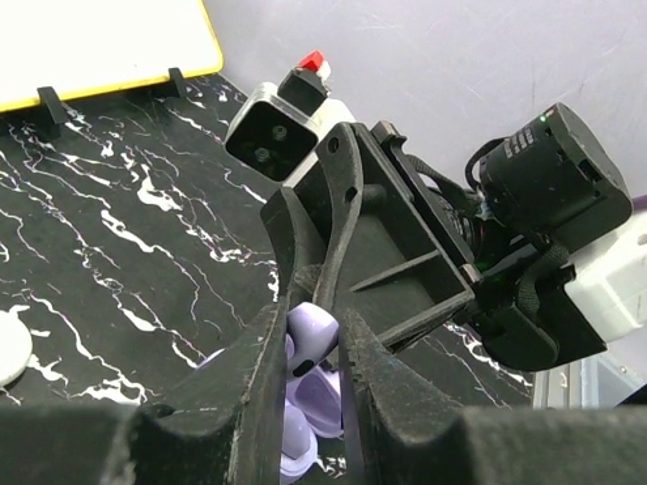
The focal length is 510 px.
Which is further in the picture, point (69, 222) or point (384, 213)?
point (69, 222)

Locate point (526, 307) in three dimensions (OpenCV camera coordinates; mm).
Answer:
(116, 38, 294)

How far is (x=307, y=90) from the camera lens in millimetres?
274

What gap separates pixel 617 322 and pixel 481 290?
0.076 m

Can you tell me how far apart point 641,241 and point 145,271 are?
0.332 m

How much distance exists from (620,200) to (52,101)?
40.9 centimetres

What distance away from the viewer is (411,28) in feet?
1.880

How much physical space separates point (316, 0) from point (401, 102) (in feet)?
0.502

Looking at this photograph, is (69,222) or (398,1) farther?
(398,1)

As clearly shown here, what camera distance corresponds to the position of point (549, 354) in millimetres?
302

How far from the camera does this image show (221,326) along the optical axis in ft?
1.300

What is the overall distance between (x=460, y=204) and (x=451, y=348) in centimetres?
27.8

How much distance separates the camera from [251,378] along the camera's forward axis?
0.301 ft

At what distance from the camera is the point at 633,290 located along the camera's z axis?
0.282 m

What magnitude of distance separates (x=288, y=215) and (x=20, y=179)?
0.258 meters

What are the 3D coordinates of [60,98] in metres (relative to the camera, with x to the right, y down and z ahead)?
(-0.221, -0.121, 0.430)

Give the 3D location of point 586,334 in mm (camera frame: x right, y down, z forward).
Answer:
(154, 54, 298)

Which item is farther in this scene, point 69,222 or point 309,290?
point 69,222

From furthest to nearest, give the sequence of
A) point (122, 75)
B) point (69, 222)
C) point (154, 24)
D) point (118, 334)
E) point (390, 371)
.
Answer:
point (154, 24), point (122, 75), point (69, 222), point (118, 334), point (390, 371)

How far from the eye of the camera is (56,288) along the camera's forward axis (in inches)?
13.66

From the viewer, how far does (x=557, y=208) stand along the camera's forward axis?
0.267 meters

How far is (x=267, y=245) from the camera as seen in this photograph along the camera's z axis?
482 millimetres

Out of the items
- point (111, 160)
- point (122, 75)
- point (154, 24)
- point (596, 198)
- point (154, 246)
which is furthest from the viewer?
point (154, 24)
